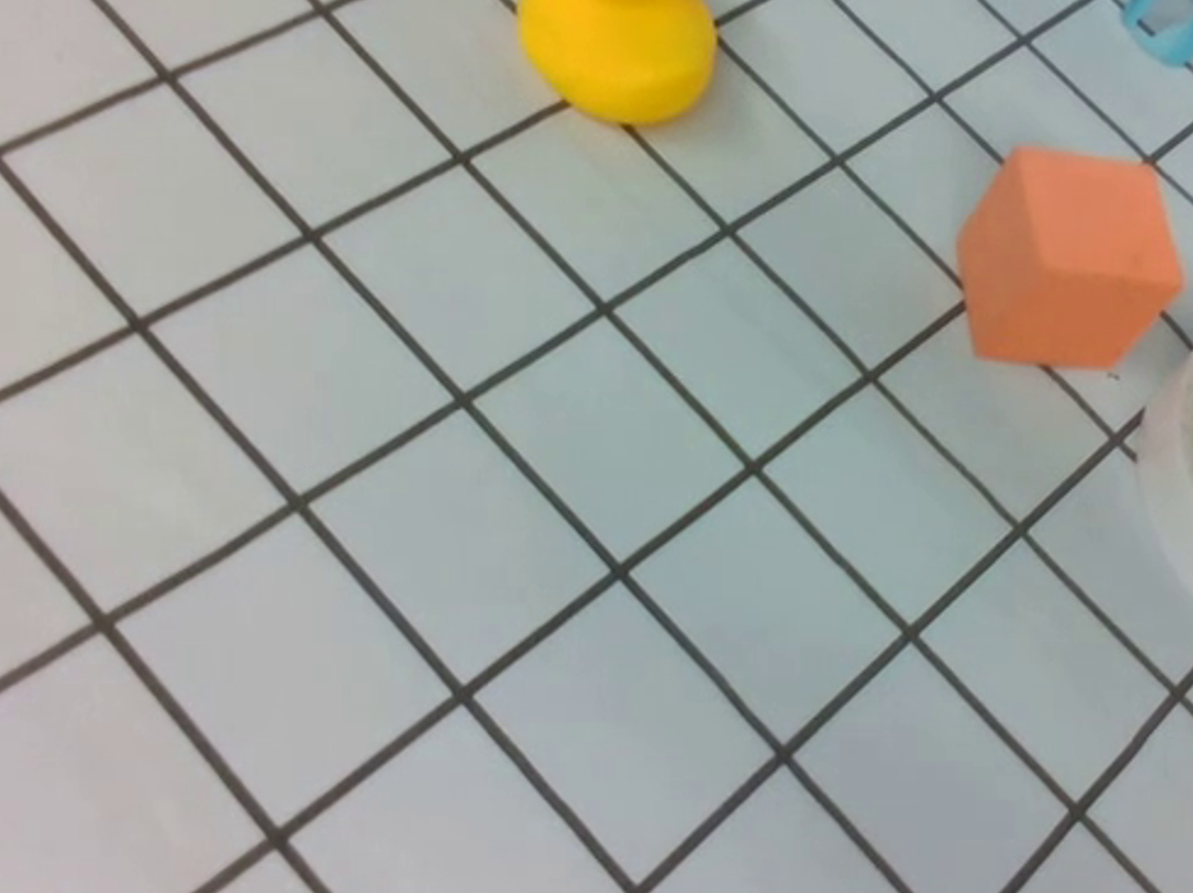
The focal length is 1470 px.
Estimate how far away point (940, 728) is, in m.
0.30
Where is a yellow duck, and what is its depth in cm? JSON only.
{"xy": [618, 32], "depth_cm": 33.9}
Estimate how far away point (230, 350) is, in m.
0.29
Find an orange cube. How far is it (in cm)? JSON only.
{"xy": [1067, 252], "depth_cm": 32.6}
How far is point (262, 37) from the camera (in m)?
0.33
